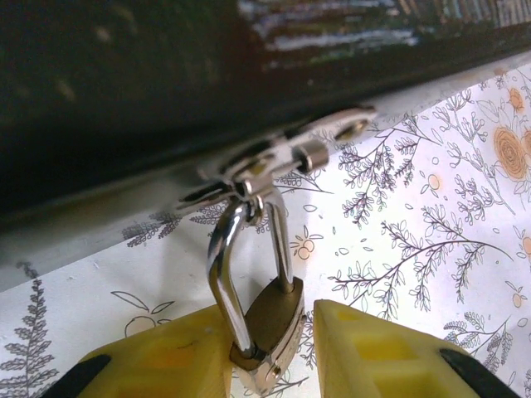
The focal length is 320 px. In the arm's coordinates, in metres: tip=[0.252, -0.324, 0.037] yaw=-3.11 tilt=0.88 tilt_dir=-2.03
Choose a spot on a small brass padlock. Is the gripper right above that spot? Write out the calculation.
Small brass padlock: pixel (266, 335)
Where the gripper would land: (274, 317)
Gap right in the picture ~ -0.006 m
Gap up in the picture ~ -0.004 m
Picture right, in the arm's axes = (cos(yaw), sin(yaw)) = (cos(-3.11), sin(-3.11)) = (-1.000, -0.032)
Picture up, in the arm's axes = (-sin(yaw), cos(yaw)) = (0.032, -1.000)
Move = gap right * picture right + gap up * picture up = -0.006 * (-1.000, -0.032) + (-0.004) * (0.032, -1.000) = (0.006, 0.004) m
Target = tip + move = (0.252, -0.324) + (0.006, 0.004) = (0.258, -0.320) m
Distance to move = sqrt(0.006**2 + 0.004**2) = 0.007 m
Lined up (within 0.02 m)? 0.007 < 0.02, so yes
